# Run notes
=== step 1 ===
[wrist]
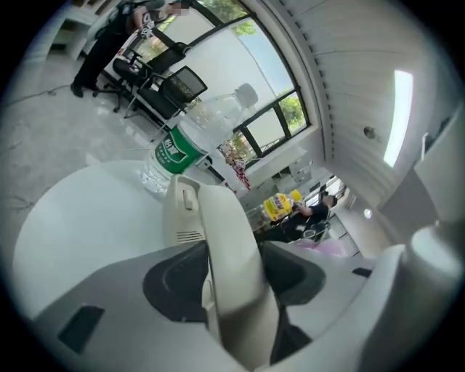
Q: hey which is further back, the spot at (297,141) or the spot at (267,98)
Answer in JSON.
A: {"value": "spot at (297,141)"}
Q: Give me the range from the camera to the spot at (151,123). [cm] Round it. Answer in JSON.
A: {"value_cm": 131}
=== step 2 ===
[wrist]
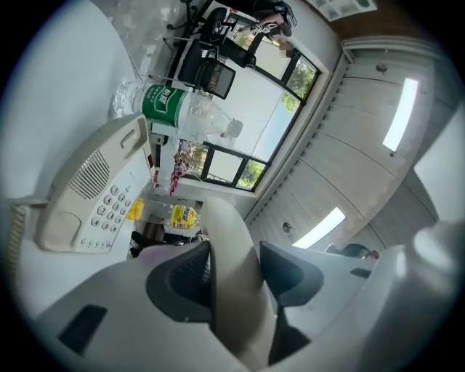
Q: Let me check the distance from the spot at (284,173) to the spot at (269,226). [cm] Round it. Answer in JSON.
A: {"value_cm": 148}
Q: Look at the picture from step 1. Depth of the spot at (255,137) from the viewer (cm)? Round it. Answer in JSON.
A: {"value_cm": 233}
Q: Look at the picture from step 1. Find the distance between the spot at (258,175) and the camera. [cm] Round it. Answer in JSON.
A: {"value_cm": 234}
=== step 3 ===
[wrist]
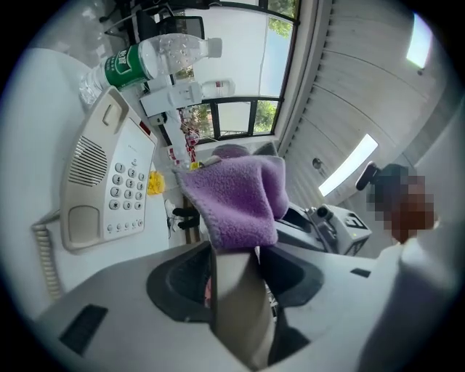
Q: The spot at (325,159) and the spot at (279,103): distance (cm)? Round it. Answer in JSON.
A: {"value_cm": 161}
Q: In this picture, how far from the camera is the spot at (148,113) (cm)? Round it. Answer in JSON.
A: {"value_cm": 114}
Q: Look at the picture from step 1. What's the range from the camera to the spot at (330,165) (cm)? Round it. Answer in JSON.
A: {"value_cm": 259}
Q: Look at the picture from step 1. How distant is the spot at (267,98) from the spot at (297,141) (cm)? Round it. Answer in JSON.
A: {"value_cm": 116}
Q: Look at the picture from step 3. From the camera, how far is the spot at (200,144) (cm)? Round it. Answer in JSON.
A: {"value_cm": 242}
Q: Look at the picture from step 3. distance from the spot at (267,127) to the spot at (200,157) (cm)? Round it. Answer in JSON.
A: {"value_cm": 191}
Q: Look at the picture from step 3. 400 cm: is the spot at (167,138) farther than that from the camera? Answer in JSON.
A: {"value": false}
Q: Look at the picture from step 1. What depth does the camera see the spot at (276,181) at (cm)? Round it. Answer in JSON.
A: {"value_cm": 232}
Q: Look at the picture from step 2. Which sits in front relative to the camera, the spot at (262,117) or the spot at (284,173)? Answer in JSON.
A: {"value": "spot at (262,117)"}
